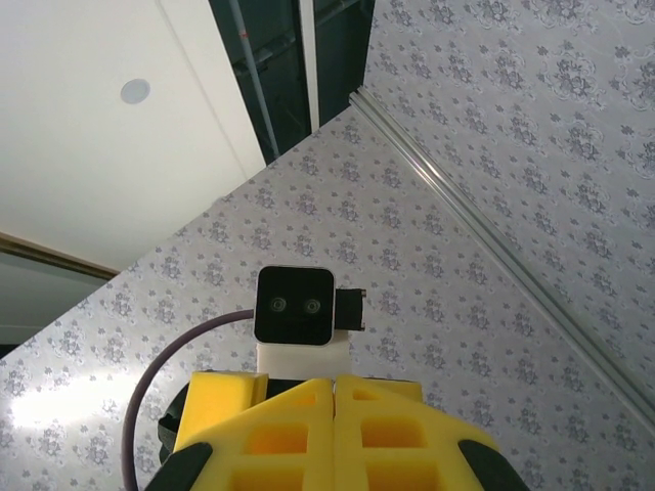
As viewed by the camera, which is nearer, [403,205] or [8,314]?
[403,205]

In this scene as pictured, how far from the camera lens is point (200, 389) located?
0.434 ft

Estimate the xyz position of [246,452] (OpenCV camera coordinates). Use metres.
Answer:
(-0.014, 0.034, 0.065)

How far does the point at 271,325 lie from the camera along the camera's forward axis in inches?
8.13

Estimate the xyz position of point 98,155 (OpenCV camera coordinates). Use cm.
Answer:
(-118.5, -46.4, 204.1)

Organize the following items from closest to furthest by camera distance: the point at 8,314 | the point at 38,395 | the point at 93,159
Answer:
the point at 38,395
the point at 93,159
the point at 8,314

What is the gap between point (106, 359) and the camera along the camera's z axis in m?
0.750

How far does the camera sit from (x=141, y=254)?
3.049 meters

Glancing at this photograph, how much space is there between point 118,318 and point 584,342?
887 millimetres

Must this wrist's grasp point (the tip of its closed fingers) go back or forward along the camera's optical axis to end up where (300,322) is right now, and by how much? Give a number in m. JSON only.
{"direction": "forward", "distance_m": 0.115}

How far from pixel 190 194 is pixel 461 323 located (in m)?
2.513

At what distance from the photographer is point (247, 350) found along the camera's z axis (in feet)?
2.481

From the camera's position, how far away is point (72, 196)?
213.7cm

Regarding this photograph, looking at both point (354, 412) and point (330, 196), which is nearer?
point (354, 412)

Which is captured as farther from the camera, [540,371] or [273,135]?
[273,135]

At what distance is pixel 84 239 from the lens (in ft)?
8.141

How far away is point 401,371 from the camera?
74.7cm

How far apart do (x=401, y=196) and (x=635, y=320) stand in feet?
1.475

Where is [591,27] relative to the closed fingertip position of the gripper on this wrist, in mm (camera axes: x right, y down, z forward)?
(264, -257, 307)

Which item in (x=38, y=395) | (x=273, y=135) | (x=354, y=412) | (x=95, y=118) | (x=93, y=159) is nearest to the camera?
(x=354, y=412)

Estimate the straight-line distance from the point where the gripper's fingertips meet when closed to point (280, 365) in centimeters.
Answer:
11.3

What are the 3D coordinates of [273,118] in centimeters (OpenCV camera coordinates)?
(-44.8, -104.0, 324.6)

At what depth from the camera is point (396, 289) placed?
78.6 cm

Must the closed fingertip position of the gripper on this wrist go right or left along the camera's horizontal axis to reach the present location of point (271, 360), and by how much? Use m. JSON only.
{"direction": "left", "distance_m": 0.030}

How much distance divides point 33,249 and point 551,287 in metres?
2.559

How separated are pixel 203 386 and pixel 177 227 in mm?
3189

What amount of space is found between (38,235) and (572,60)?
8.462 ft
